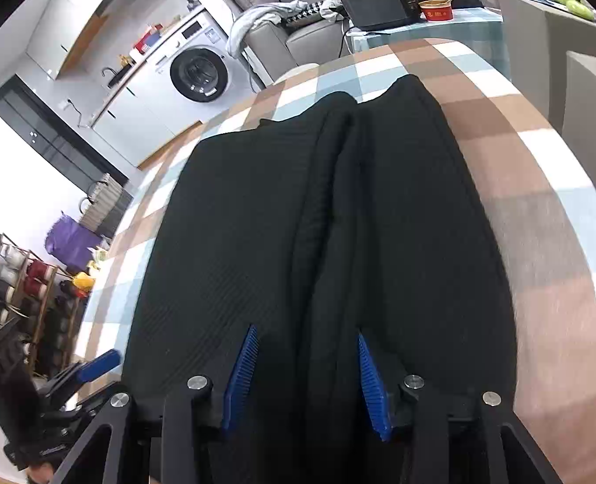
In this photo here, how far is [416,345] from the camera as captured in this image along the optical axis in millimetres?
118

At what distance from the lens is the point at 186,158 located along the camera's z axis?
48.4 centimetres

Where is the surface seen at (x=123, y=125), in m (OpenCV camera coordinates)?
(-1.887, -1.316, 2.275)

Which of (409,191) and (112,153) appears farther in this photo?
(112,153)

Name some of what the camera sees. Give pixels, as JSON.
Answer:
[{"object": "checked table", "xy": [555, 270]}]

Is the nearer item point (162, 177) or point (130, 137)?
point (162, 177)

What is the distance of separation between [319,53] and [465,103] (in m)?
1.56

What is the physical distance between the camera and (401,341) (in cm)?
12.2

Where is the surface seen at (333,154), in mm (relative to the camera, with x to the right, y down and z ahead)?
(28, -69, 204)

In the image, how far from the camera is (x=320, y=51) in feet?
4.46

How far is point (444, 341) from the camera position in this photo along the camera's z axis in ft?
0.37

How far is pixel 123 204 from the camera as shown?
57.82 inches

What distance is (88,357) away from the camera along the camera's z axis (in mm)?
317

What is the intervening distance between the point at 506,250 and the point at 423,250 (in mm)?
57

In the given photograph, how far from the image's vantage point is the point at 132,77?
178.7 centimetres

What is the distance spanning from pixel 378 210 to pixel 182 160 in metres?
0.45

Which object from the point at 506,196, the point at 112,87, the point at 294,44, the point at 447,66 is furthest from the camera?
the point at 112,87

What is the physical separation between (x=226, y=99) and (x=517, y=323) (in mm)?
2388
